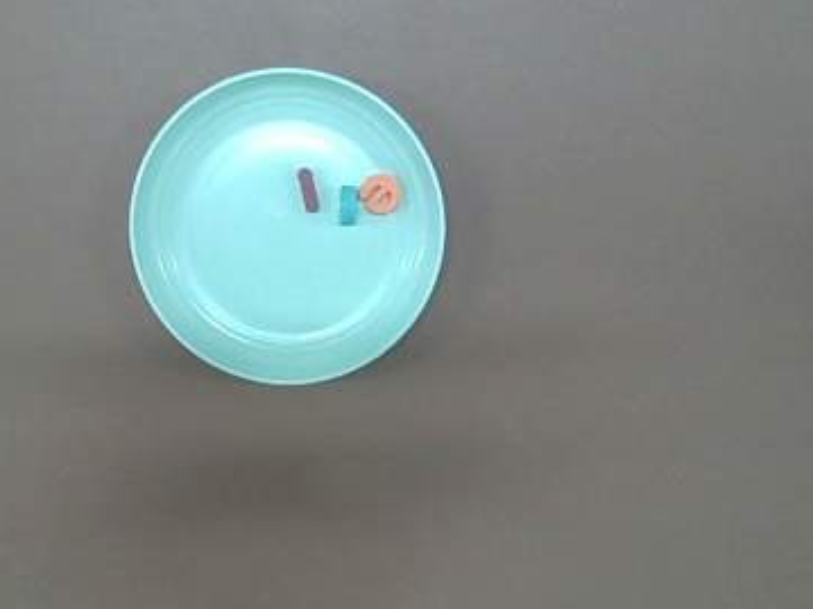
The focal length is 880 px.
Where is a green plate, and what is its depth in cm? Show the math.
Position in the image: (284, 293)
Opposite edges: (130, 226), (444, 226)
Size in pixels = 444 − 130 = 314 px
Actual size ≈ 19.7 cm
Distance = focal length × actual size / size in pixels = 880 × 19.7 / 314 = 55.2 cm
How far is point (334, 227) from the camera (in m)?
0.56
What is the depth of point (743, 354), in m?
0.59
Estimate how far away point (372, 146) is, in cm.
55.1
